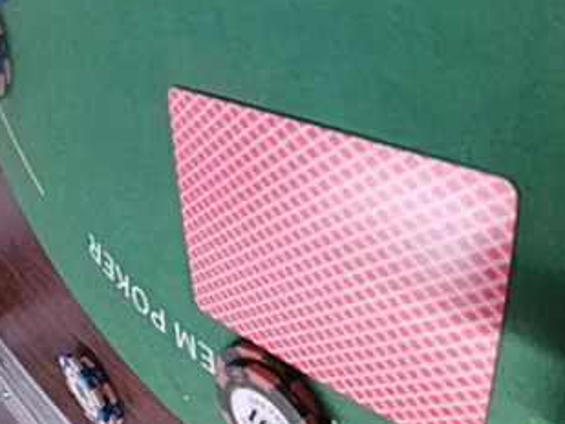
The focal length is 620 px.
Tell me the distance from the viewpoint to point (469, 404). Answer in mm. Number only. 111
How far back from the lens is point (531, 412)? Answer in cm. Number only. 10.1
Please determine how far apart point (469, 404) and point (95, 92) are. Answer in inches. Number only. 5.1
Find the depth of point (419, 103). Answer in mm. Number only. 95
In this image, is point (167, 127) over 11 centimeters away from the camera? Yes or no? Yes
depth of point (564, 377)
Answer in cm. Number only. 9.4
